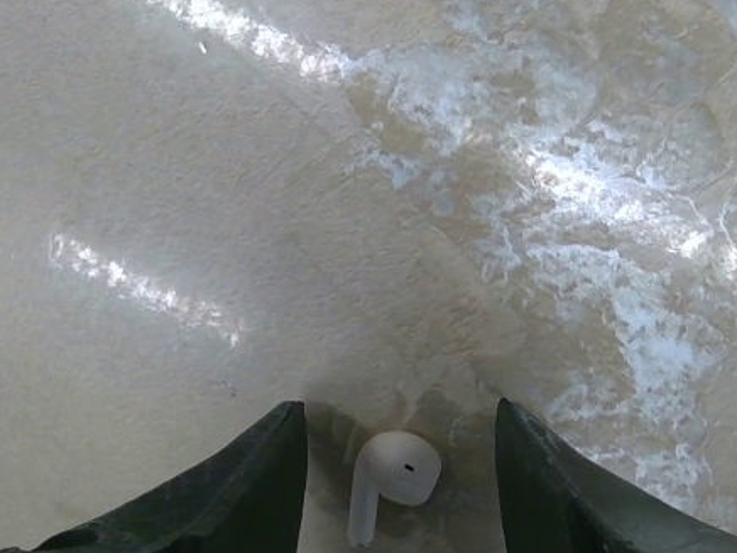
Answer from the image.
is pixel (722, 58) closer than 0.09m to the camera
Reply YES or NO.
NO
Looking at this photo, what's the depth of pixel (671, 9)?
0.136m
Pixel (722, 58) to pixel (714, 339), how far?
0.059m
